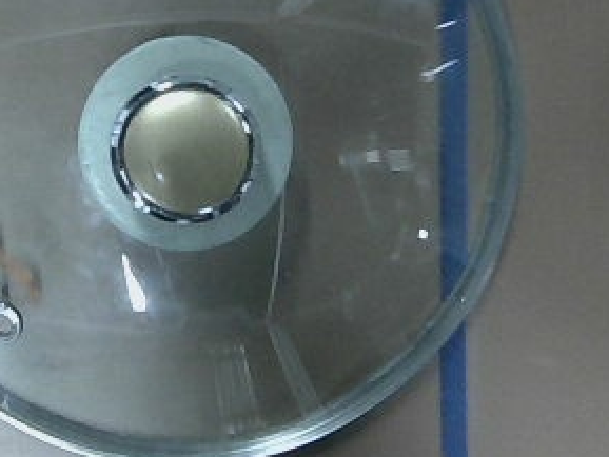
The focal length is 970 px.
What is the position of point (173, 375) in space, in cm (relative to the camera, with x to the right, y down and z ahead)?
(-4.9, 5.5, 36.2)

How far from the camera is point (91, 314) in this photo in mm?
354

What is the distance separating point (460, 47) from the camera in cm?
35.5

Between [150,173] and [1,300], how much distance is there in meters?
0.102

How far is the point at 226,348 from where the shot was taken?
0.362m

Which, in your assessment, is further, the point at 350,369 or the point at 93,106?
the point at 350,369

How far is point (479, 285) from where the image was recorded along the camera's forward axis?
0.371 meters

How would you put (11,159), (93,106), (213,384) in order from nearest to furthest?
(93,106), (11,159), (213,384)

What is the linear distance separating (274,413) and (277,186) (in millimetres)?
101

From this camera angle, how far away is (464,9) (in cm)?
35.3

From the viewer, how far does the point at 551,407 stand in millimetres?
382

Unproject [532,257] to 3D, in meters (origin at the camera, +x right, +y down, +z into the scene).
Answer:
(0.082, 0.011, 0.372)

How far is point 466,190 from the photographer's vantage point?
36.4 centimetres

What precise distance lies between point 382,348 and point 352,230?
0.150ft

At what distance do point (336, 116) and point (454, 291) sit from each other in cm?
7.8

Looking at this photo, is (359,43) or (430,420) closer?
(359,43)

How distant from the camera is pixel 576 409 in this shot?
1.259 feet

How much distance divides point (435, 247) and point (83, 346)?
13.4 centimetres

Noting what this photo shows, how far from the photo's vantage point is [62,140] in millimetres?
342

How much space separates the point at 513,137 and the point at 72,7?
0.540 feet

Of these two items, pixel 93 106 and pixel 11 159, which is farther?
pixel 11 159

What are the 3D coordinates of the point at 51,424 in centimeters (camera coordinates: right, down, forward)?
(-9.4, 7.3, 35.6)

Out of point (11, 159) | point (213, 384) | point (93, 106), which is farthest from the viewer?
point (213, 384)
